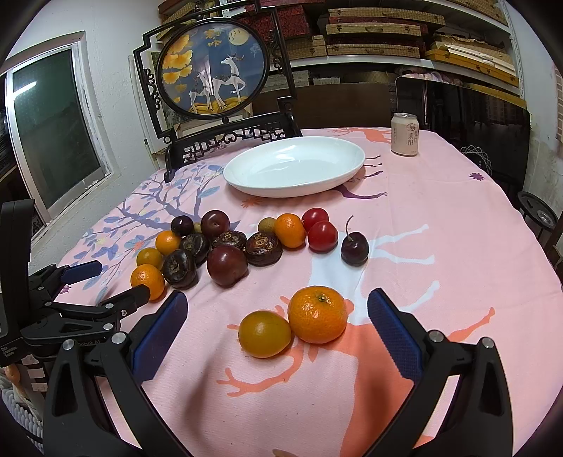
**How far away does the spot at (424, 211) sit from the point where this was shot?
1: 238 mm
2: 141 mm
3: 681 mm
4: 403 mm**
1

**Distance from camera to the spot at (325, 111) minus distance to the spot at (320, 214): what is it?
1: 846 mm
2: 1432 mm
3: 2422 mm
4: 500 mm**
1

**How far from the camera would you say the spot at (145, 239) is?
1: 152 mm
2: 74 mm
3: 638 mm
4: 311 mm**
4

